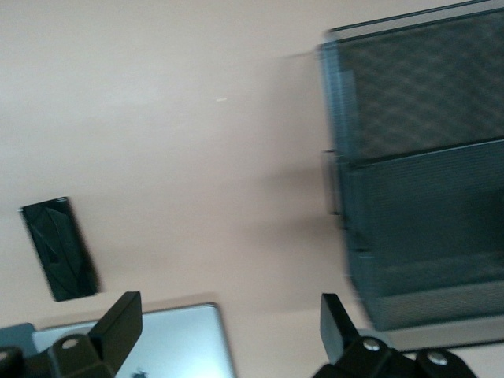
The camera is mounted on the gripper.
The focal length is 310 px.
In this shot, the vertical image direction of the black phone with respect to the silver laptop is up.
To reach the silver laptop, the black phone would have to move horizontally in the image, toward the right.
